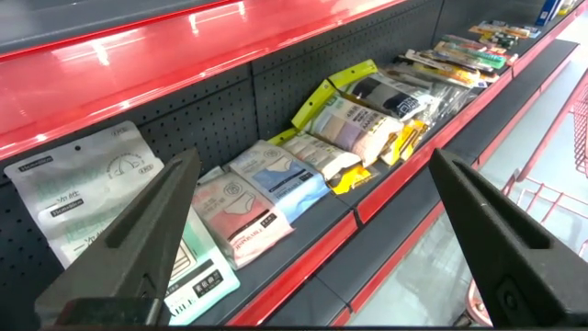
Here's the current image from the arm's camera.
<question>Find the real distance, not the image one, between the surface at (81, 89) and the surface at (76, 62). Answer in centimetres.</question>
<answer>My estimate is 1.4cm.</answer>
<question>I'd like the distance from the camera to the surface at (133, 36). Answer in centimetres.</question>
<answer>The depth is 16.6cm.</answer>
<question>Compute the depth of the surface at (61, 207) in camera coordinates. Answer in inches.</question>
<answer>The surface at (61, 207) sits about 18.5in away.</answer>
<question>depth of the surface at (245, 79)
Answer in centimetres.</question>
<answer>Maybe 67.2cm.</answer>
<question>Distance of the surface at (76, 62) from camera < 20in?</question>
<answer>yes</answer>
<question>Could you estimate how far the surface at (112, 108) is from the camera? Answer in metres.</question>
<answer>I'd estimate 0.168m.</answer>
